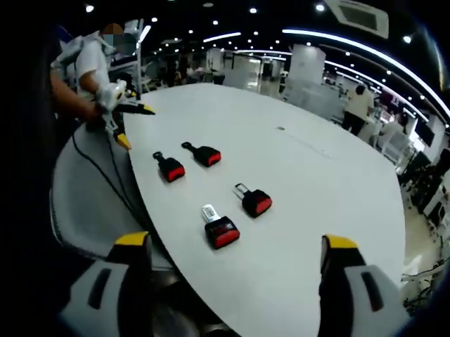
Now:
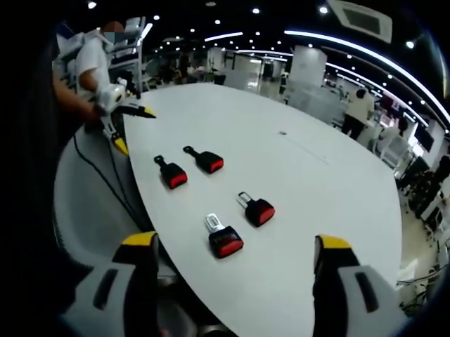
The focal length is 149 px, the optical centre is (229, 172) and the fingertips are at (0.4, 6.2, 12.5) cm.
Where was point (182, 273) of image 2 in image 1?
[178, 266]
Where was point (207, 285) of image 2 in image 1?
[204, 277]
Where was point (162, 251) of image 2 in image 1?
[158, 245]
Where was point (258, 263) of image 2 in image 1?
[256, 254]
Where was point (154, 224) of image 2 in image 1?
[152, 217]
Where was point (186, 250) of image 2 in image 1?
[183, 241]
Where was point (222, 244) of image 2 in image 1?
[218, 235]
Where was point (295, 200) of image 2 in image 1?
[293, 192]
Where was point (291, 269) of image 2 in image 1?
[291, 260]
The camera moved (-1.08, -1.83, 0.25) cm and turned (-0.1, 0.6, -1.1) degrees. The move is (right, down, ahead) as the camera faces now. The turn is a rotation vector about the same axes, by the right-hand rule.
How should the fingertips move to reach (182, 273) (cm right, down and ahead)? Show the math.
Same point in image 1: (178, 266)
Lens distortion: too large to triangulate
Depth by eye ≈ 19.8 cm
Right of the camera ≈ -7.9 cm
Down from the camera ≈ 17.0 cm
Offset = (right, down, depth) - fingertips = (-7.9, 17.0, 19.8) - (0.4, 6.2, 12.5) = (-8.3, 10.8, 7.3) cm
Would closing now pinch that exact spot? no
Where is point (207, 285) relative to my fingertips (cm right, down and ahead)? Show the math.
Same point in image 1: (204, 277)
Lens distortion: too large to triangulate
Depth by eye ≈ 18.8 cm
Right of the camera ≈ -3.5 cm
Down from the camera ≈ 18.4 cm
Offset = (right, down, depth) - fingertips = (-3.5, 18.4, 18.8) - (0.4, 6.2, 12.5) = (-3.9, 12.2, 6.3) cm
Would closing now pinch that exact spot? no
